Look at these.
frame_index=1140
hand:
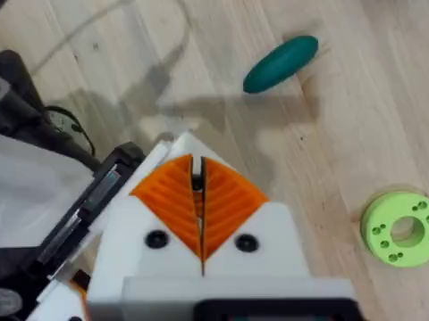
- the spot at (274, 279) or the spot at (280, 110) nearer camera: the spot at (274, 279)
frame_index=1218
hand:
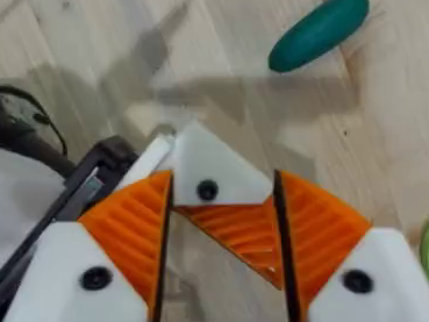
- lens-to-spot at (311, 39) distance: 33.4 cm
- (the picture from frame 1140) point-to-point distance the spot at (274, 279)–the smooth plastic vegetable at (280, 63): 28.0 cm
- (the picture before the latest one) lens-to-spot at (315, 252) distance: 41.3 cm
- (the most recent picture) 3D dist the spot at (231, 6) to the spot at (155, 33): 6.9 cm
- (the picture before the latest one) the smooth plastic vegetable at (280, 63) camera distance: 34.7 cm
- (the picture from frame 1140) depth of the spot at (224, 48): 37.4 cm
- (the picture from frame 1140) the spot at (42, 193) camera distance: 17.5 cm
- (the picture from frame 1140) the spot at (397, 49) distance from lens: 37.6 cm
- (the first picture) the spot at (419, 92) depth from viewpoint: 38.3 cm
